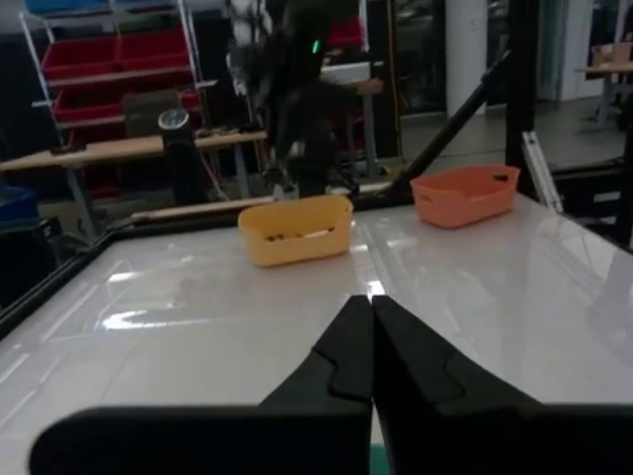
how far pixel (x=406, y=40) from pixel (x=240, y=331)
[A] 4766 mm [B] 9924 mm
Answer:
[A] 4766 mm
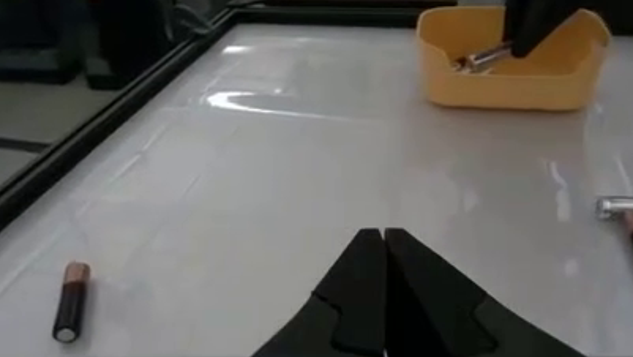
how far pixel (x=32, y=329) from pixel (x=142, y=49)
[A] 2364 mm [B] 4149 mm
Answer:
[A] 2364 mm
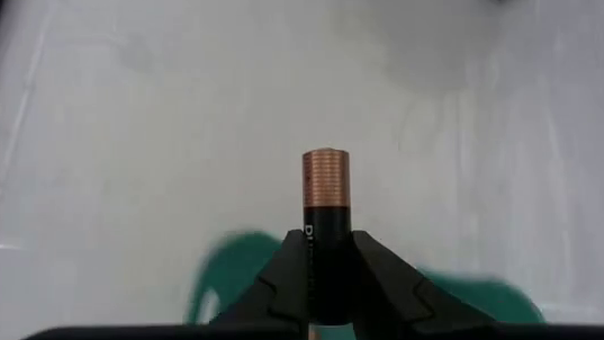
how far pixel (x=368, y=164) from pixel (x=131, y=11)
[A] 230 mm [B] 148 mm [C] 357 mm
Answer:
[A] 230 mm
